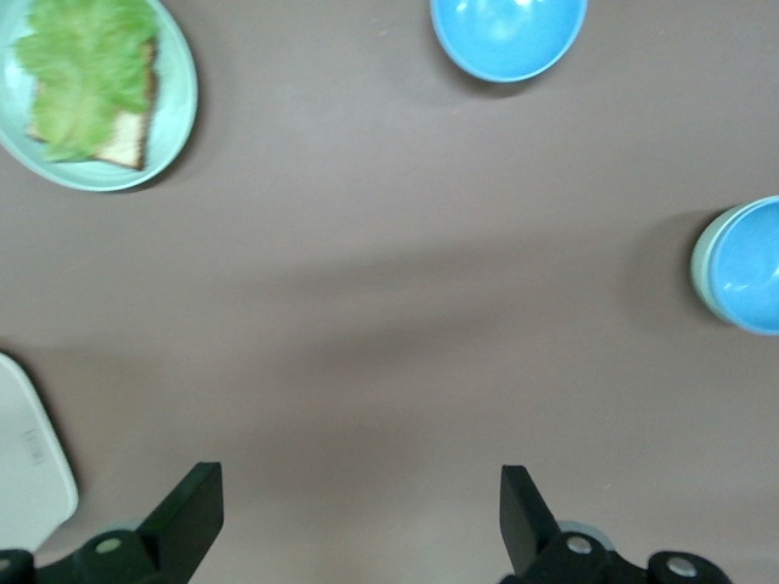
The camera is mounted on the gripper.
- Give the distance from the end effector fingertips to the blue bowl at (504, 41). In metres, please.
- Straight-line range from the fingertips to the blue bowl at (504, 41): 0.44 metres.
